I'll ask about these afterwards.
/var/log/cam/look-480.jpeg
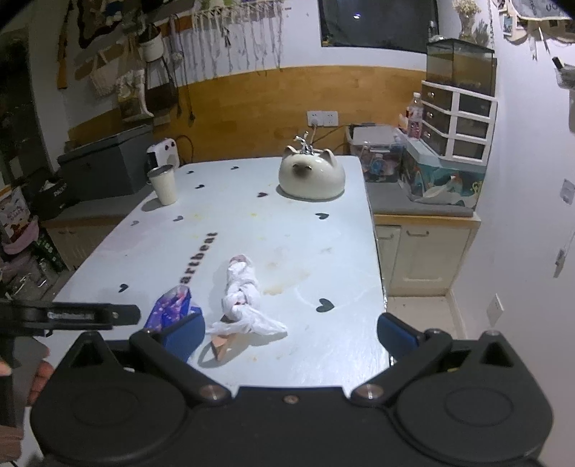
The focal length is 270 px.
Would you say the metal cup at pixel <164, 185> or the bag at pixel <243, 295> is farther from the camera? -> the metal cup
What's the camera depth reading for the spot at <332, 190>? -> approx. 64.8 cm
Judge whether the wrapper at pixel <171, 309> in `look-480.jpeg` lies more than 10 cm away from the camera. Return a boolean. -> true
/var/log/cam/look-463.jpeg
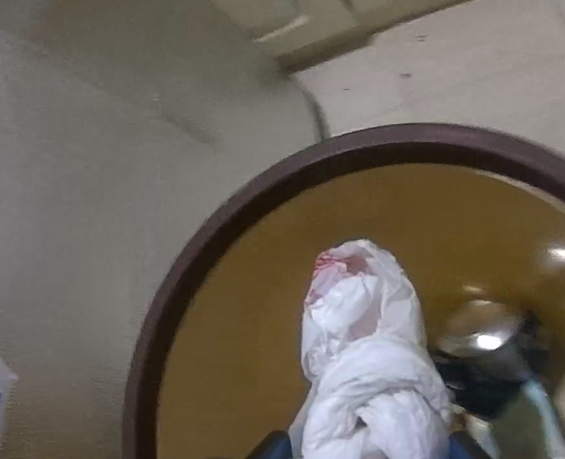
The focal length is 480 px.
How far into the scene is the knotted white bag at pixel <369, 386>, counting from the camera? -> approx. 12.1 cm
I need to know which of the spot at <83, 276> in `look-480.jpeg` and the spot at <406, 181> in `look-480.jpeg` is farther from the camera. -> the spot at <406, 181> in `look-480.jpeg`
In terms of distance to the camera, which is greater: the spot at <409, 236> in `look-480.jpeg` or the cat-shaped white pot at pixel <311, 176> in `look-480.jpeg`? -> the spot at <409, 236> in `look-480.jpeg`
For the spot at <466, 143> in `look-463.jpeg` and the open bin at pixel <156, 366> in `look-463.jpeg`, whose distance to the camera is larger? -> the open bin at pixel <156, 366> in `look-463.jpeg`
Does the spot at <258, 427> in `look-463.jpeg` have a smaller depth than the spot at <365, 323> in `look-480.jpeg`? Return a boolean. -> true
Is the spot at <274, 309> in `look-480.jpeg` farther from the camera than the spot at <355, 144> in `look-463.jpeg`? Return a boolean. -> true
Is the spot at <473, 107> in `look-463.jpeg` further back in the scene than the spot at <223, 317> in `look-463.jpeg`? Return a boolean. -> true
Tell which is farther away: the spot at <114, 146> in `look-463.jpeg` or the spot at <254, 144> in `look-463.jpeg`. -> the spot at <254, 144> in `look-463.jpeg`
